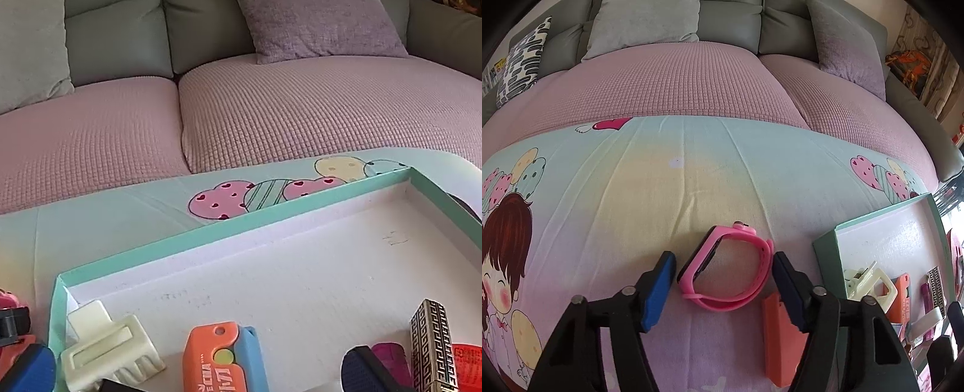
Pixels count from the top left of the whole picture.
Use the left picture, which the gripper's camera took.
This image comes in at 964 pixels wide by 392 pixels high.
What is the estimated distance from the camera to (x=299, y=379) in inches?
6.49

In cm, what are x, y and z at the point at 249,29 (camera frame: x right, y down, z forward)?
(3.0, -38.8, 74.1)

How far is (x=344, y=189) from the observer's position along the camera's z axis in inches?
10.12

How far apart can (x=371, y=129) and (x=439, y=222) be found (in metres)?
0.223

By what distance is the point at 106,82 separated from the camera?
2.508ft

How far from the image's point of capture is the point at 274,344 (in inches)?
7.24

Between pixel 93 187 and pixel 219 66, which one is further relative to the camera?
pixel 219 66

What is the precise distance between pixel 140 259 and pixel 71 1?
0.877m

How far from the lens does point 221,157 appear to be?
0.433 m

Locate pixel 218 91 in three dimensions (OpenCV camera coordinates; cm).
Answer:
(-3.7, -18.7, 59.9)

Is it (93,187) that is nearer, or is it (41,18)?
(93,187)

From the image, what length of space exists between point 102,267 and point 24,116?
55.8 centimetres

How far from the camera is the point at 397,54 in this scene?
0.768m

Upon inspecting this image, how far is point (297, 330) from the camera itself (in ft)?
0.627

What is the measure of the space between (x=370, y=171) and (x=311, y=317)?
0.185 metres

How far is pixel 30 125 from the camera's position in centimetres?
54.6
